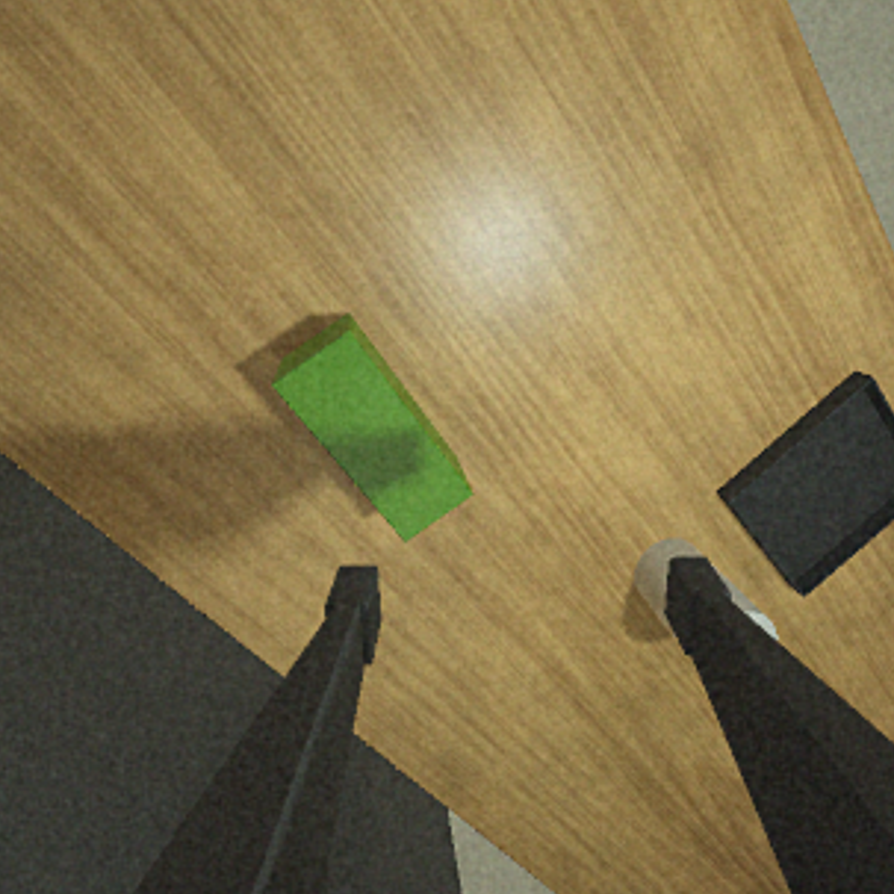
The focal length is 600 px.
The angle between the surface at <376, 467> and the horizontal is 0 deg.
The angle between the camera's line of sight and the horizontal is 66 deg.
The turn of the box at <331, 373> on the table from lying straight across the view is 56 deg.
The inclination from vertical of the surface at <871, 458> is 90 deg.
